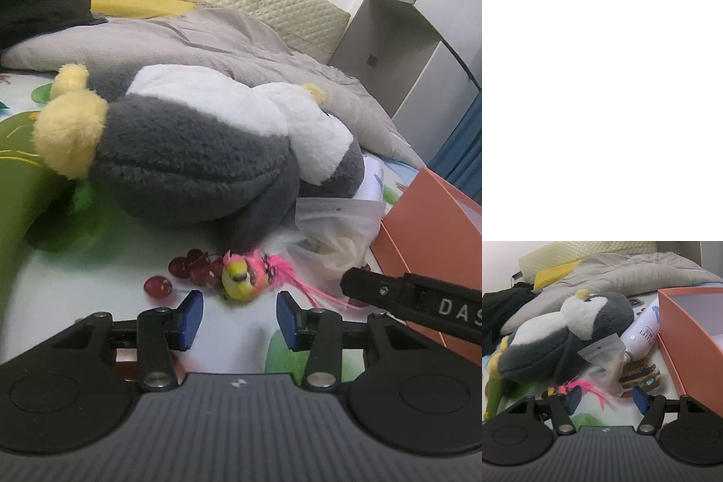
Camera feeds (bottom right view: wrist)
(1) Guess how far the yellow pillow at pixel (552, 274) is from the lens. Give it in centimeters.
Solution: I'd say 125.4 cm.
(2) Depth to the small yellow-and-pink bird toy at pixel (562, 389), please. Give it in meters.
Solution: About 0.218 m from the camera.
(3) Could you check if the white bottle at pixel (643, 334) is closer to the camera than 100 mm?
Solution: no
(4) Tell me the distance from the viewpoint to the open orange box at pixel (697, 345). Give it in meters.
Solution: Roughly 0.109 m.
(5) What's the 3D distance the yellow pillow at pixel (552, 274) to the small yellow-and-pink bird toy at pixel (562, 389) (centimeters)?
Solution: I get 153.6 cm.
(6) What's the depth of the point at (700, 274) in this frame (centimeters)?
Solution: Roughly 46.7 cm from the viewpoint.
